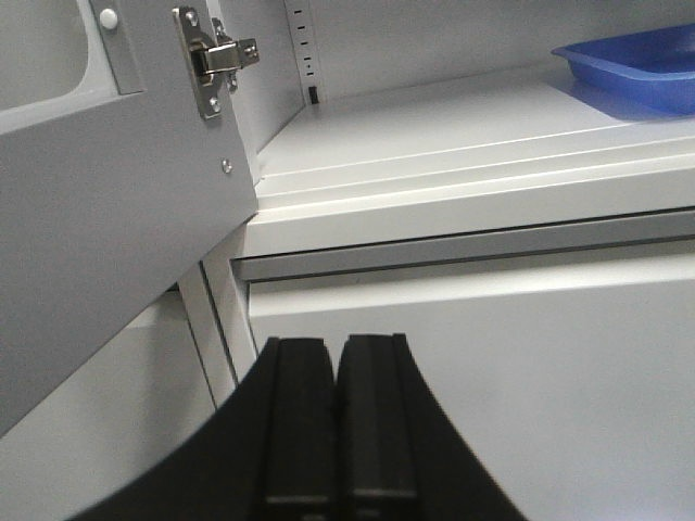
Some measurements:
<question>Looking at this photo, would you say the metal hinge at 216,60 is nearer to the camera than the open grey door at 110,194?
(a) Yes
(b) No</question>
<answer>b</answer>
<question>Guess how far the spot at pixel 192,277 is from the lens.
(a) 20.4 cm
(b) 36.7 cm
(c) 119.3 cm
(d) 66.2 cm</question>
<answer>b</answer>
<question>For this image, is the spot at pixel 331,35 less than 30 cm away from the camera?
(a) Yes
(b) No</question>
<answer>b</answer>
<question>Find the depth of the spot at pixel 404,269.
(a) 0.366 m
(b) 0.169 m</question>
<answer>a</answer>
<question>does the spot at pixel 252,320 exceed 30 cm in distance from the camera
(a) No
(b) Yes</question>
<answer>b</answer>
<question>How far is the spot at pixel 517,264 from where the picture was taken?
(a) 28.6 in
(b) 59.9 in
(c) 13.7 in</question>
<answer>c</answer>
